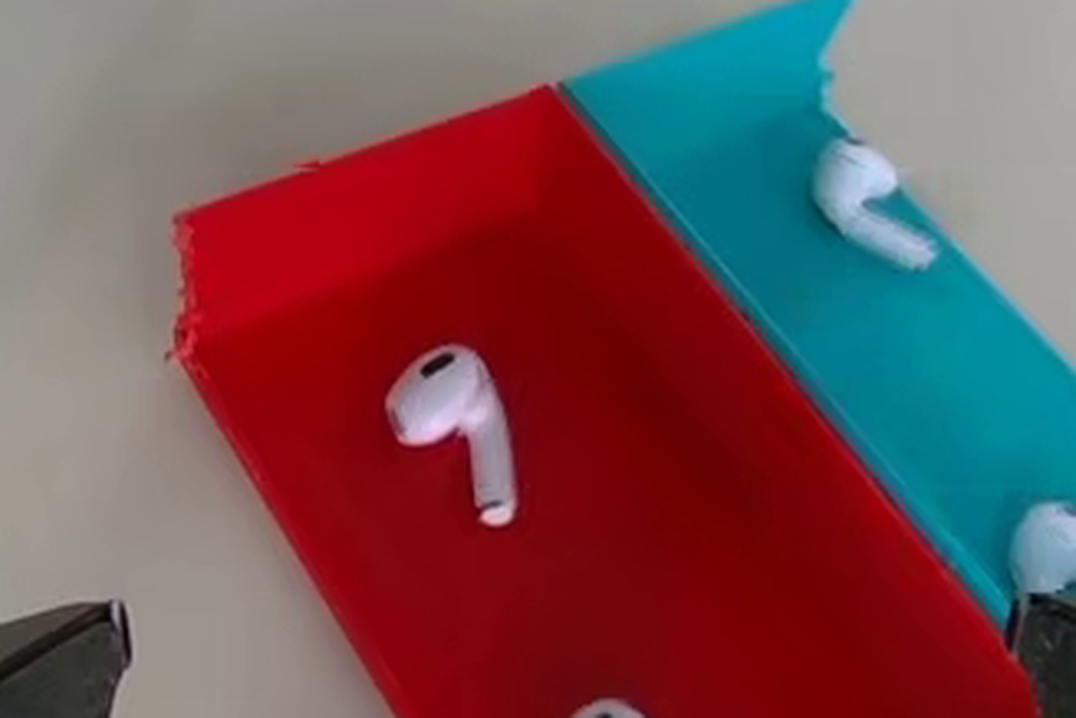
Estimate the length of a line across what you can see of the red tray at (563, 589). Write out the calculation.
Real size: about 9.2 cm
Edge pixels: (388, 697), (829, 427)
Apparent size = sqrt((829 - 388)^2 + (697 - 427)^2) = 517 px
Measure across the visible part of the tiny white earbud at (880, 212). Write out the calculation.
Real size: about 3.4 cm
Edge pixels: (823, 155), (930, 262)
Apparent size = sqrt((930 - 823)^2 + (262 - 155)^2) = 151 px
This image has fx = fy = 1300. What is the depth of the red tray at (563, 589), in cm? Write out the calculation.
Depth = focal length * real size / apparent size = 1300 * 9.2 / 517 = 23.1 cm
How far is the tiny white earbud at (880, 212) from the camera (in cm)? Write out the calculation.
Depth = focal length * real size / apparent size = 1300 * 3.4 / 151 = 29.3 cm
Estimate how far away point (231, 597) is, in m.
0.23
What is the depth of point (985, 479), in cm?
26.7
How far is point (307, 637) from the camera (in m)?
0.22
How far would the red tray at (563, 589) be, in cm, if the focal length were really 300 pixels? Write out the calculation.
Depth = focal length * real size / apparent size = 300 * 9.2 / 517 = 5.3 cm
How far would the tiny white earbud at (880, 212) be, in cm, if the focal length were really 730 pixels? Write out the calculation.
Depth = focal length * real size / apparent size = 730 * 3.4 / 151 = 16.4 cm
